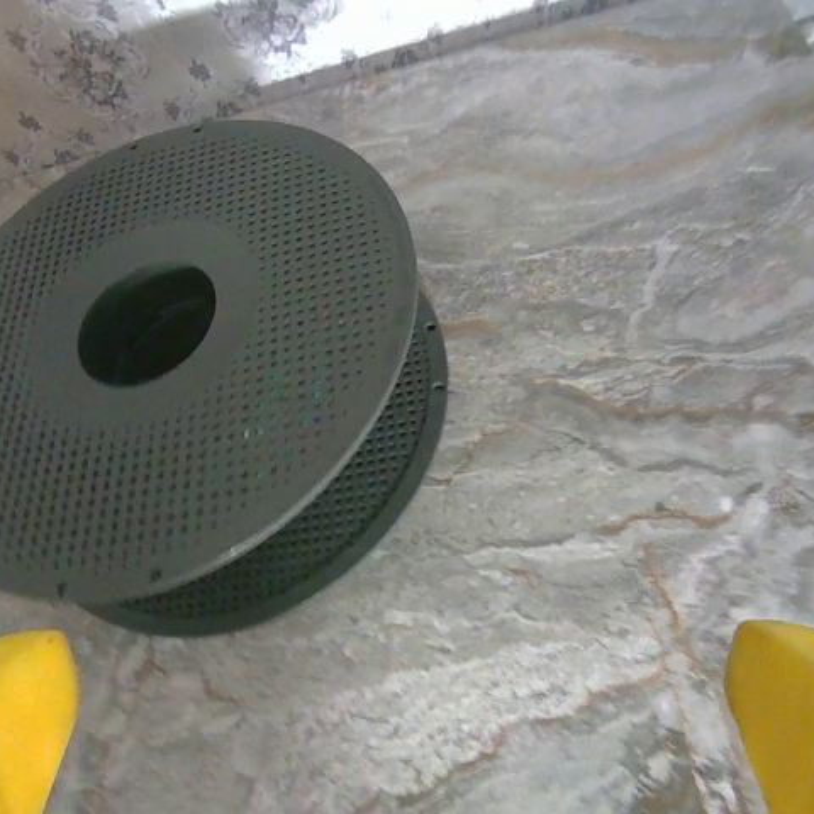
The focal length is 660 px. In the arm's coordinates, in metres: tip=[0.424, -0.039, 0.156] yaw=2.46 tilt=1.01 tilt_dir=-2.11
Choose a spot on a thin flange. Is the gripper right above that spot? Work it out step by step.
Thin flange: pixel (346, 521)
Where the gripper would land: (499, 741)
Offset right in the picture ≈ -0.050 m
Offset up in the picture ≈ 0.077 m
Picture right, in the arm's axes = (cos(yaw), sin(yaw)) = (cos(2.46), sin(2.46)) = (-0.777, 0.630)
Picture up, in the arm's axes = (-sin(yaw), cos(yaw)) = (-0.630, -0.777)
Move = offset right × picture right + offset up × picture up = -0.050 × (-0.777, 0.630) + 0.077 × (-0.630, -0.777) = (-0.010, -0.091) m
Goal = tip + move = (0.424, -0.039) + (-0.010, -0.091) = (0.414, -0.130) m
Distance to move = √((-0.010)² + (-0.091)²) = 0.092 m
Lined up (within 0.02 m)? 0.092 ≥ 0.02, so no
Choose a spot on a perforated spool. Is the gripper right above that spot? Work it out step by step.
Perforated spool: pixel (56, 482)
Where the gripper would land: (499, 741)
Offset right in the picture ≈ -0.127 m
Offset up in the picture ≈ 0.073 m
Picture right, in the arm's axes = (cos(yaw), sin(yaw)) = (cos(2.46), sin(2.46)) = (-0.777, 0.630)
Picture up, in the arm's axes = (-sin(yaw), cos(yaw)) = (-0.630, -0.777)
Move = offset right × picture right + offset up × picture up = -0.127 × (-0.777, 0.630) + 0.073 × (-0.630, -0.777) = (0.053, -0.137) m
Goal = tip + move = (0.424, -0.039) + (0.053, -0.137) = (0.477, -0.176) m
Distance to move = √(0.053² + (-0.137)²) = 0.147 m
Lined up (within 0.02 m)? 0.147 ≥ 0.02, so no
